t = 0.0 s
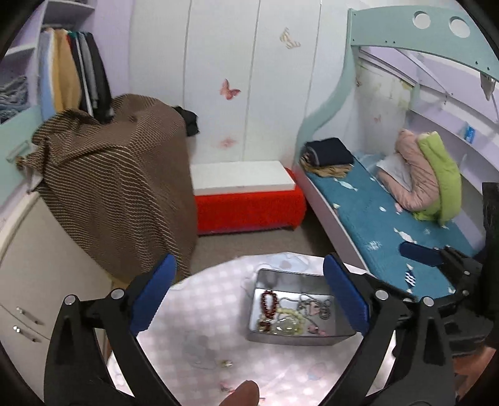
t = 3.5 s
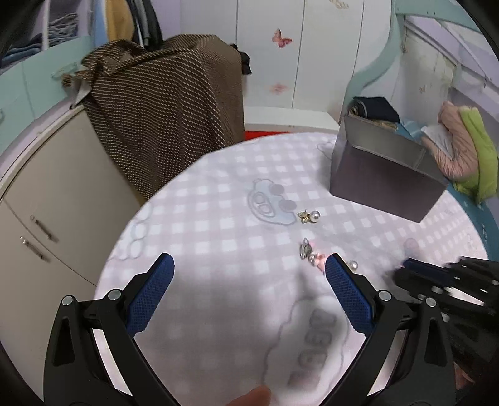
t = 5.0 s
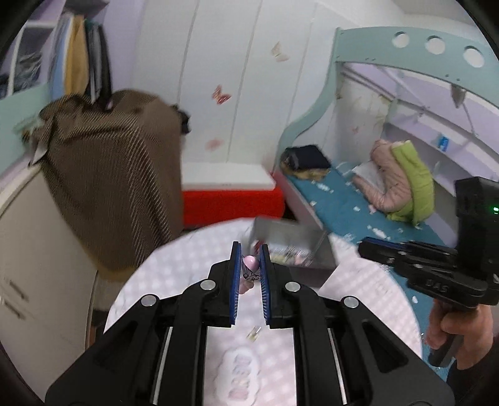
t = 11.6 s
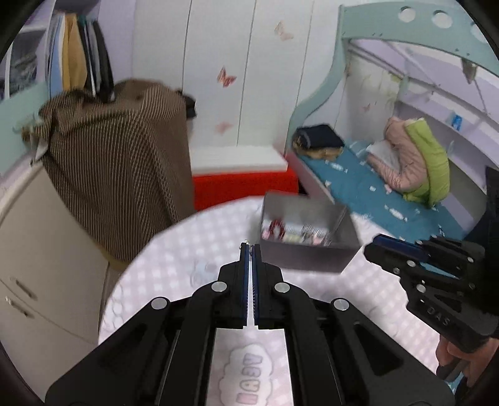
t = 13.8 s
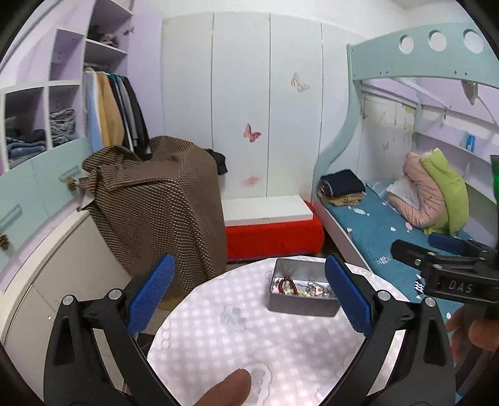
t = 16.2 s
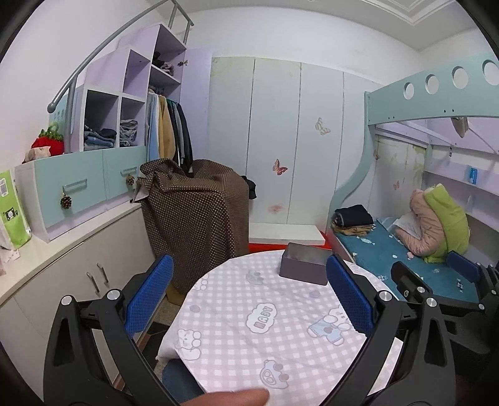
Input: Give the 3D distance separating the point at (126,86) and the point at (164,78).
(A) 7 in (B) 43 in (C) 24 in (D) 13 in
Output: D
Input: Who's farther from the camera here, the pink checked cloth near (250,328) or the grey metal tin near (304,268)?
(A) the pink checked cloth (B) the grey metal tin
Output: B
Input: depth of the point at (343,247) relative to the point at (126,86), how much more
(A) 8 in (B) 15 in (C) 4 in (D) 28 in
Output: B
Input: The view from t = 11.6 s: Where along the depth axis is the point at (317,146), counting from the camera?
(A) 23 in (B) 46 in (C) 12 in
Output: B
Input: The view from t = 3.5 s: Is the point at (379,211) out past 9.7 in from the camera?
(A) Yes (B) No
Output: B
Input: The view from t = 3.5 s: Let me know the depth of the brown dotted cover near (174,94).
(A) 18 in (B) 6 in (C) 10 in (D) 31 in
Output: A
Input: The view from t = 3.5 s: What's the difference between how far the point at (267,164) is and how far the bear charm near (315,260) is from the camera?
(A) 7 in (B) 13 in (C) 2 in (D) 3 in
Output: D
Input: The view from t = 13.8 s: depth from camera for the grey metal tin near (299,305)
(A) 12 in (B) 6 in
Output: A
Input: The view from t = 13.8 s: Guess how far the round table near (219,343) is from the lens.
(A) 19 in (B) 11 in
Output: B
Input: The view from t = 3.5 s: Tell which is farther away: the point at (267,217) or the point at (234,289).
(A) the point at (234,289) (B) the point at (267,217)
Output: B
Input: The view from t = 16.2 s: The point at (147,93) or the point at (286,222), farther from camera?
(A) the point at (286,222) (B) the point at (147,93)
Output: A
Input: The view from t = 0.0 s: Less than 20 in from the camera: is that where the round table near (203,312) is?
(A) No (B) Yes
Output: B
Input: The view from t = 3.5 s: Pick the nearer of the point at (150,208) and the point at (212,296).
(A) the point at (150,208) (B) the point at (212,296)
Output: B
